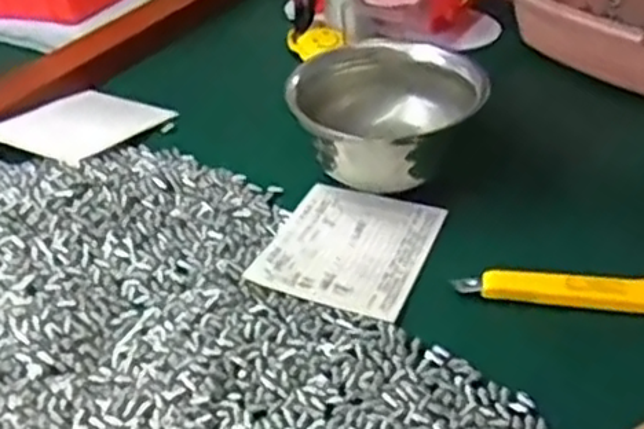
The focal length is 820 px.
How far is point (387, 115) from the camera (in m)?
0.509
